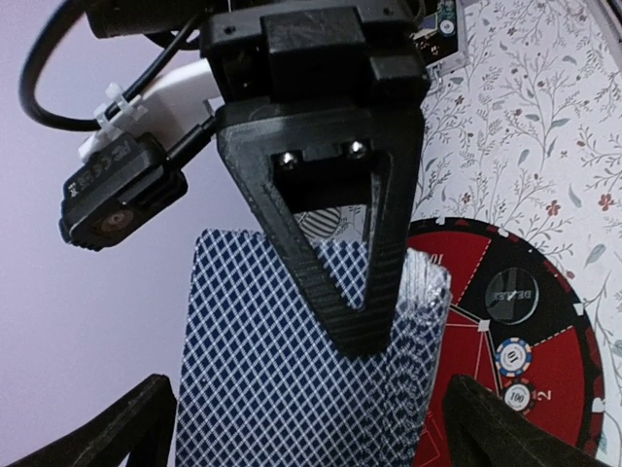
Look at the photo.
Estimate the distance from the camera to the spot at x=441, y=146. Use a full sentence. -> The z-distance from the camera to the spot at x=441, y=146 is 18.3in.
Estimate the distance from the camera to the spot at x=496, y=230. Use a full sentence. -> The z-distance from the camera to the spot at x=496, y=230 is 13.6in.
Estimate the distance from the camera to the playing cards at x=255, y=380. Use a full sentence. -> The z-distance from the camera to the playing cards at x=255, y=380 is 3.6in.
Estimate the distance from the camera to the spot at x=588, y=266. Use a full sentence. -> The z-distance from the camera to the spot at x=588, y=266 is 9.5in.
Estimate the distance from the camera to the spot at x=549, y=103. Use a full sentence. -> The z-distance from the camera to the spot at x=549, y=103 is 12.8in.
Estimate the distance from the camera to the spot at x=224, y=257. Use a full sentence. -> The z-distance from the camera to the spot at x=224, y=257 is 4.0in.
